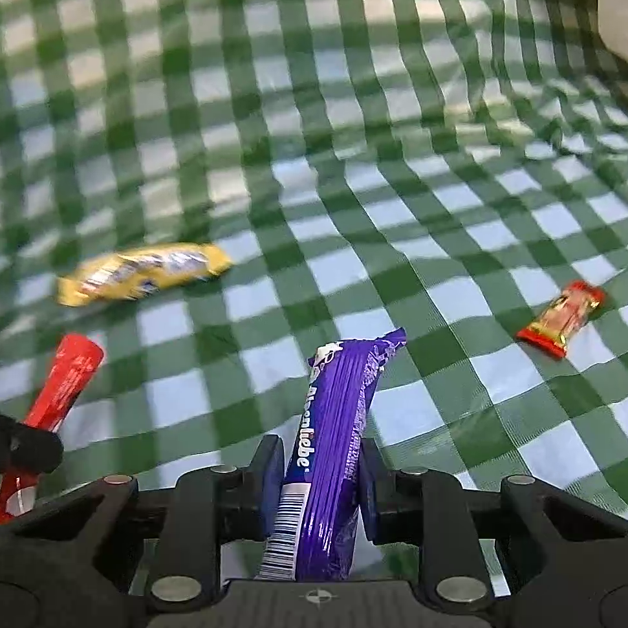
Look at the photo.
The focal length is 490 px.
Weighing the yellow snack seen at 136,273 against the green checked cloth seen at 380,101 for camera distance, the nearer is the yellow snack.
